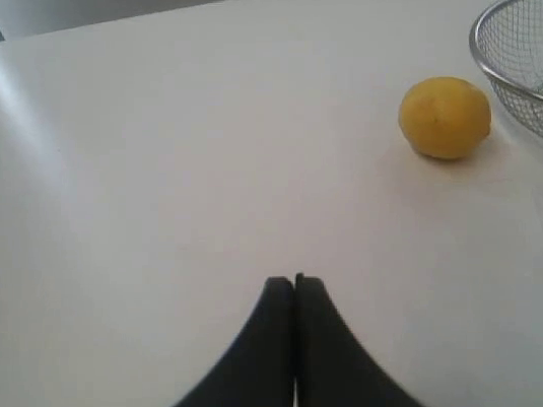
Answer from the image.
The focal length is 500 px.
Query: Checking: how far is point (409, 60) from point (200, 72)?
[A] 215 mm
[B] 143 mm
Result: A
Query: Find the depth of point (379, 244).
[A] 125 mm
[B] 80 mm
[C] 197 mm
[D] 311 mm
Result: D
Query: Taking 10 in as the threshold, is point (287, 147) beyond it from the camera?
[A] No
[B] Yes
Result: B
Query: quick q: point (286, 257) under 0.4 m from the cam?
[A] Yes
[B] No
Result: A
